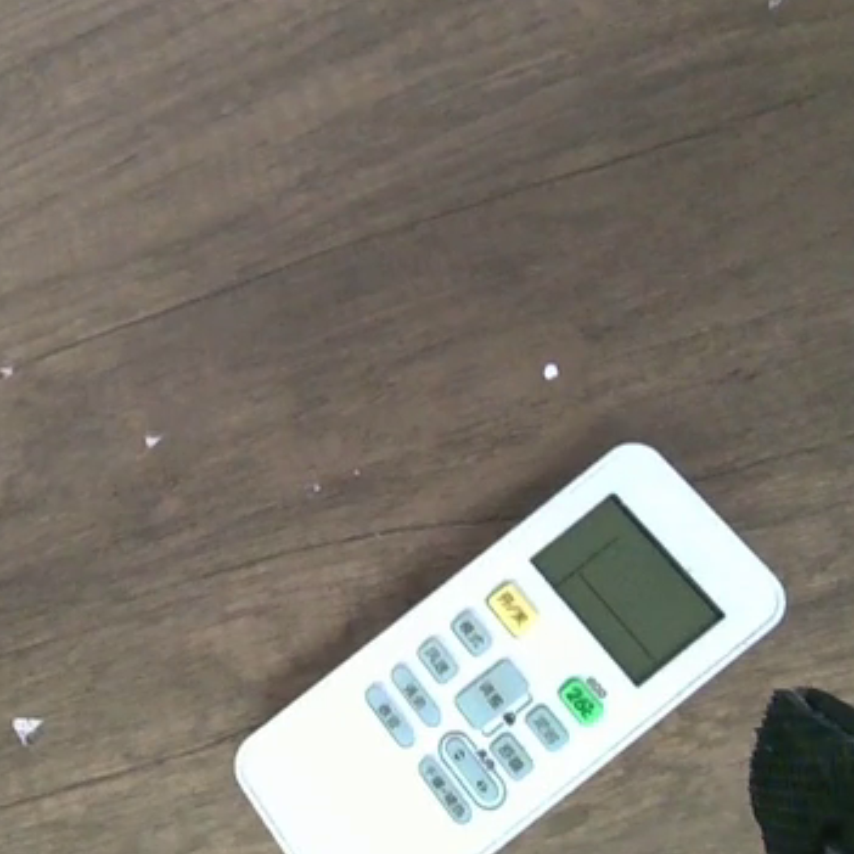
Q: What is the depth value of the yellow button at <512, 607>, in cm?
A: 22.9 cm
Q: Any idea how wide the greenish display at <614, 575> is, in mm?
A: 37 mm
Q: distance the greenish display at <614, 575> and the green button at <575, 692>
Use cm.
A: 3.0 cm
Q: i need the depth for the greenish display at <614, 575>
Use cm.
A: 22.9 cm
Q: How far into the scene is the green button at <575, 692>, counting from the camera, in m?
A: 0.221 m
